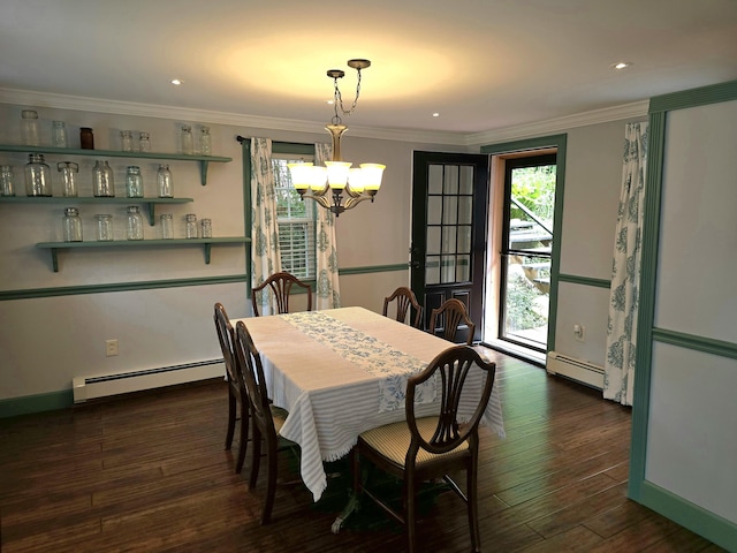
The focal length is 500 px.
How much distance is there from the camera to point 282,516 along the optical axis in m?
2.53

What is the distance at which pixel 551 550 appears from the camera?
228 centimetres

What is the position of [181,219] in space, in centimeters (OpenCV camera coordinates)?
(-159, -48, 421)

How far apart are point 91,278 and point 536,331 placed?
179 inches

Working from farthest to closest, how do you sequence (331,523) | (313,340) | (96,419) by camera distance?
(96,419)
(313,340)
(331,523)

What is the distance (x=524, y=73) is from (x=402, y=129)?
2238 mm

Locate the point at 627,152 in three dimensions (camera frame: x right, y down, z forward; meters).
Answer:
(2.01, -0.96, 3.85)

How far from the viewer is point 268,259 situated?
14.7ft

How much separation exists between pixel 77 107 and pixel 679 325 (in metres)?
4.22

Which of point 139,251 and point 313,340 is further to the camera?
point 139,251

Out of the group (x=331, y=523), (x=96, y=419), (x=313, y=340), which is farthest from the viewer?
(x=96, y=419)

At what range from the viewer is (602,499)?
8.80 ft

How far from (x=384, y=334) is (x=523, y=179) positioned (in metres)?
3.22

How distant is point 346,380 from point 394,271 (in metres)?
3.08

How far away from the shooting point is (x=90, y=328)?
3.95 meters

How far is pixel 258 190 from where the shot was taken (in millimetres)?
4418

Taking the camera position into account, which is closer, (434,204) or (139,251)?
(139,251)

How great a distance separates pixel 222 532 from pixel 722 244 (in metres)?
2.72

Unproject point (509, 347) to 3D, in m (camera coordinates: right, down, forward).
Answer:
(1.60, 0.80, 5.61)

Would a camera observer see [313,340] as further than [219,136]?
No

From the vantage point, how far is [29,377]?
149 inches

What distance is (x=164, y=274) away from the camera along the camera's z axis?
4.19m

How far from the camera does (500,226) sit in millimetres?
5766
